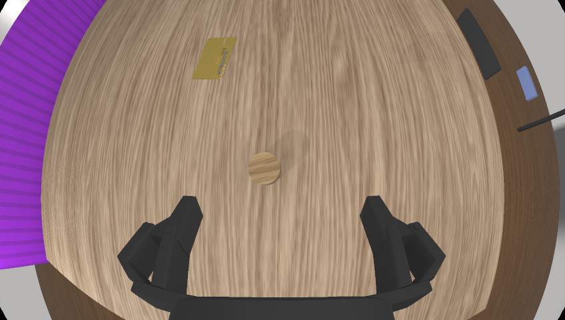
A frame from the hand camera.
Query: What's the distance from my viewpoint to the cylinder located at x=264, y=169? Use cm. Reply in plain English.
Result: The camera is 22 cm from the cylinder located at x=264, y=169.
Query: What depth does the camera see the spot at x=459, y=144 at? Use cm. Reply in plain English.
Result: Its depth is about 23 cm.
Query: If I'm looking through this camera, how far away is the card located at x=214, y=59? Use cm. Reply in plain English.
Result: That's 27 cm.
Query: I want to know how far the spot at x=393, y=189 is from the camera. Use cm. Reply in plain English.
Result: That's 23 cm.
